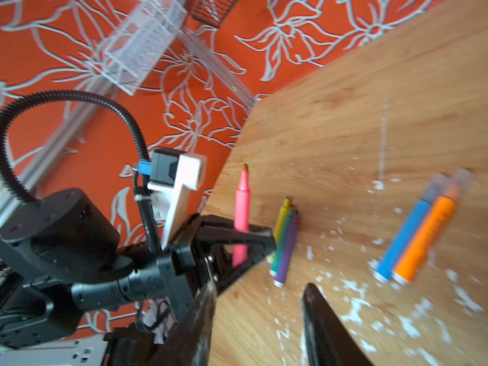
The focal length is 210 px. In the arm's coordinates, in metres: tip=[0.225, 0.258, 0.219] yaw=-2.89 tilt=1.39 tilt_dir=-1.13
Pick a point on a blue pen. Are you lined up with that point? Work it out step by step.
Blue pen: pixel (382, 275)
Where the gripper would land if lowered straight down: (416, 356)
Gap right in the picture ~ 0.004 m
Gap up in the picture ~ 0.065 m
Picture right, in the arm's axes = (cos(yaw), sin(yaw)) = (cos(-2.89), sin(-2.89)) = (-0.969, -0.249)
Picture up, in the arm's axes = (-sin(yaw), cos(yaw)) = (0.249, -0.969)
Move = gap right * picture right + gap up * picture up = 0.004 * (-0.969, -0.249) + 0.065 * (0.249, -0.969) = (0.012, -0.064) m
Goal = tip + move = (0.225, 0.258) + (0.012, -0.064) = (0.237, 0.194) m
Distance to move = sqrt(0.012**2 + (-0.064)**2) = 0.065 m
Lined up (within 0.02 m)? 0.065 >= 0.02, so no
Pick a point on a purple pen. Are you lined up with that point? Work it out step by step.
Purple pen: pixel (291, 238)
Where the gripper would land if lowered straight down: (416, 356)
Gap right in the picture ~ -0.108 m
Gap up in the picture ~ 0.161 m
Picture right, in the arm's axes = (cos(yaw), sin(yaw)) = (cos(-2.89), sin(-2.89)) = (-0.969, -0.249)
Picture up, in the arm's axes = (-sin(yaw), cos(yaw)) = (0.249, -0.969)
Move = gap right * picture right + gap up * picture up = -0.108 * (-0.969, -0.249) + 0.161 * (0.249, -0.969) = (0.145, -0.129) m
Goal = tip + move = (0.225, 0.258) + (0.145, -0.129) = (0.370, 0.129) m
Distance to move = sqrt(0.145**2 + (-0.129)**2) = 0.194 m
Lined up (within 0.02 m)? 0.194 >= 0.02, so no
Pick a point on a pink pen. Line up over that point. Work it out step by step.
Pink pen: pixel (242, 199)
Where the gripper would land if lowered straight down: (416, 356)
Gap right in the picture ~ -0.049 m
Gap up in the picture ~ 0.106 m
Picture right, in the arm's axes = (cos(yaw), sin(yaw)) = (cos(-2.89), sin(-2.89)) = (-0.969, -0.249)
Picture up, in the arm's axes = (-sin(yaw), cos(yaw)) = (0.249, -0.969)
Move = gap right * picture right + gap up * picture up = -0.049 * (-0.969, -0.249) + 0.106 * (0.249, -0.969) = (0.074, -0.091) m
Goal = tip + move = (0.225, 0.258) + (0.074, -0.091) = (0.299, 0.167) m
Distance to move = sqrt(0.074**2 + (-0.091)**2) = 0.117 m
Lined up to begin with (within 0.02 m)? 0.117 >= 0.02, so no
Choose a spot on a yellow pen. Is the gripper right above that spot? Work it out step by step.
Yellow pen: pixel (287, 203)
Where the gripper would land if lowered straight down: (416, 356)
Gap right in the picture ~ -0.107 m
Gap up in the picture ~ 0.232 m
Picture right, in the arm's axes = (cos(yaw), sin(yaw)) = (cos(-2.89), sin(-2.89)) = (-0.969, -0.249)
Picture up, in the arm's axes = (-sin(yaw), cos(yaw)) = (0.249, -0.969)
Move = gap right * picture right + gap up * picture up = -0.107 * (-0.969, -0.249) + 0.232 * (0.249, -0.969) = (0.161, -0.198) m
Goal = tip + move = (0.225, 0.258) + (0.161, -0.198) = (0.386, 0.060) m
Distance to move = sqrt(0.161**2 + (-0.198)**2) = 0.255 m
Lined up (within 0.02 m)? 0.255 >= 0.02, so no
